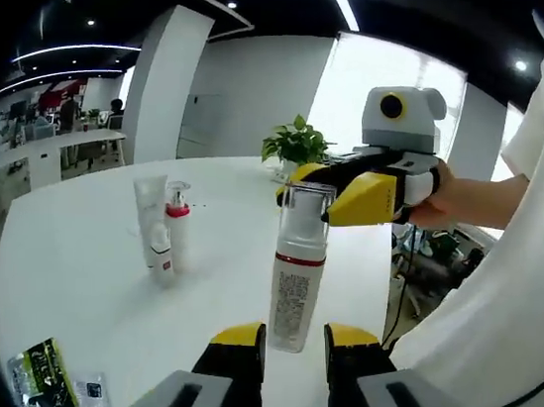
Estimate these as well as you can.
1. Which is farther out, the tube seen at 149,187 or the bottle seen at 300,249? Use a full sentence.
Comparing the tube seen at 149,187 with the bottle seen at 300,249, the object at greater depth is the tube.
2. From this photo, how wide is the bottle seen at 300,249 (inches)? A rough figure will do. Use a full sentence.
The width of the bottle seen at 300,249 is 1 inch.
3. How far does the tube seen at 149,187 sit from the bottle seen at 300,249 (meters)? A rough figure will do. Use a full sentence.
The Euclidean distance from the bottle seen at 300,249 to the tube seen at 149,187 measures 0.26 meters.
